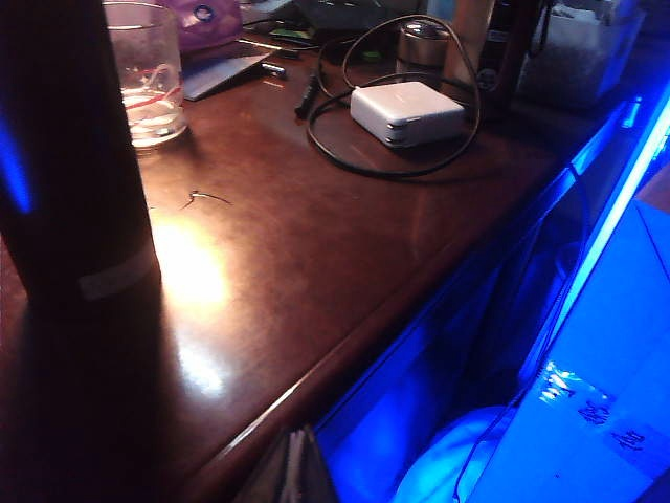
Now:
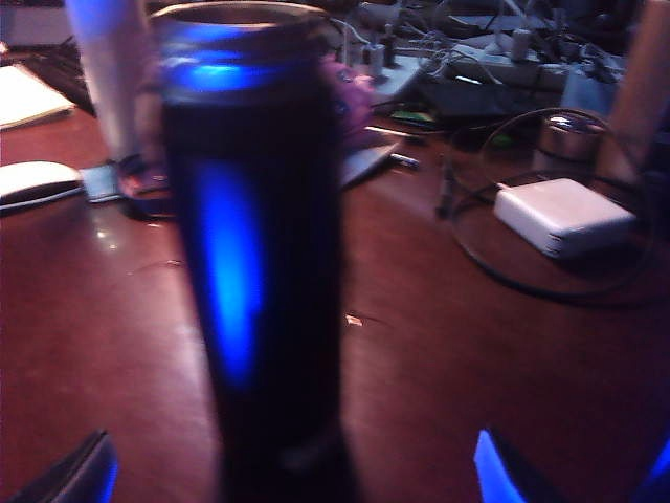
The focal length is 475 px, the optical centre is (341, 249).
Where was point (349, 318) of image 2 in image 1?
[190, 196]
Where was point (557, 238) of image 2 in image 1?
[394, 127]
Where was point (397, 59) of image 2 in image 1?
out of view
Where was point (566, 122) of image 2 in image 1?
[418, 28]
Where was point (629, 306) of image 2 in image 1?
[449, 182]
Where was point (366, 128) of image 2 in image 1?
[240, 41]
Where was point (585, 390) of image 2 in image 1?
[392, 241]
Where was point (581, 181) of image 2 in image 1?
[428, 83]
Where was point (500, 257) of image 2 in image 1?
[346, 148]
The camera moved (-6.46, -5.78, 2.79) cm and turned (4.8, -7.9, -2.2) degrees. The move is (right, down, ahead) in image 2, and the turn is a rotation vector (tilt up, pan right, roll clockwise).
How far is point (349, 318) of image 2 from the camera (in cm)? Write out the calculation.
Match in image 1: (190, 196)
Lens distortion: small
With the camera's turn undone = (190, 196) rotated by (-4.8, 7.9, 2.2) degrees = (261, 233)
Disparity in x = 261 - 349 = -88 px
Pixels from centre = 261 - 341 = -80 px
Depth = (focal length * move right - pixels from centre * move ahead) / disparity = (475 * (-6.46) - (-80) * 2.79) / (-88) = (-3068.5 - (-223.2)) / (-88) = -2845.3 / (-88) = 32.3 cm
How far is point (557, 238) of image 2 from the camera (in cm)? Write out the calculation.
Match in image 1: (394, 127)
Lens distortion: small
With the camera's turn undone = (394, 127) rotated by (-4.8, 7.9, 2.2) degrees = (464, 169)
Disparity in x = 464 - 557 = -93 px
Pixels from centre = 464 - 341 = 123 px
Depth = (focal length * move right - pixels from centre * move ahead) / disparity = (475 * (-6.46) - 123 * 2.79) / (-93) = (-3068.5 - 343.17) / (-93) = -3411.67 / (-93) = 36.7 cm
